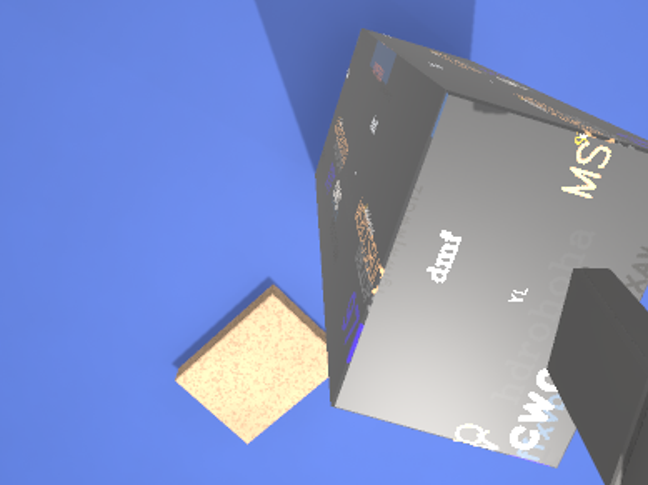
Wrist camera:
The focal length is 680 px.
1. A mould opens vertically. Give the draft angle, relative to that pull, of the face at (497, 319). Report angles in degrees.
90
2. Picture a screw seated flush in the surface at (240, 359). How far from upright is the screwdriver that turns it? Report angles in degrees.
0
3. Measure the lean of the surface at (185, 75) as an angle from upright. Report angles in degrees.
90
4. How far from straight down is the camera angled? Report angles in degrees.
21
